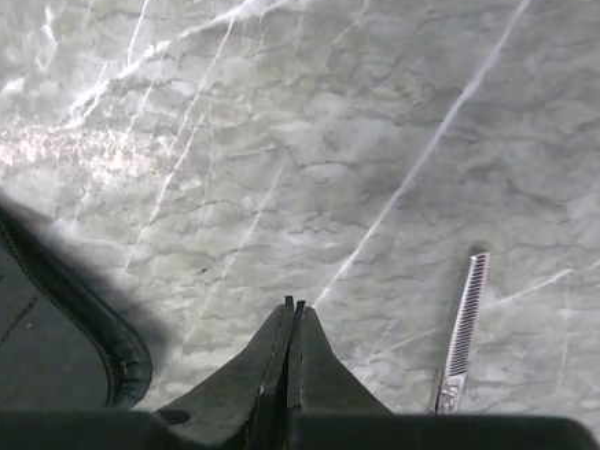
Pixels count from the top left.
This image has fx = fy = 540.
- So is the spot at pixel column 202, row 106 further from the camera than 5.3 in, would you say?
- yes
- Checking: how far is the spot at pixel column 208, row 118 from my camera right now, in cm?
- 18.6 cm
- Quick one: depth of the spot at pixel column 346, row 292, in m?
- 0.218 m
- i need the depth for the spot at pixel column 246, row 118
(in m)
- 0.186 m
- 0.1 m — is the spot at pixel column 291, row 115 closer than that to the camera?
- no
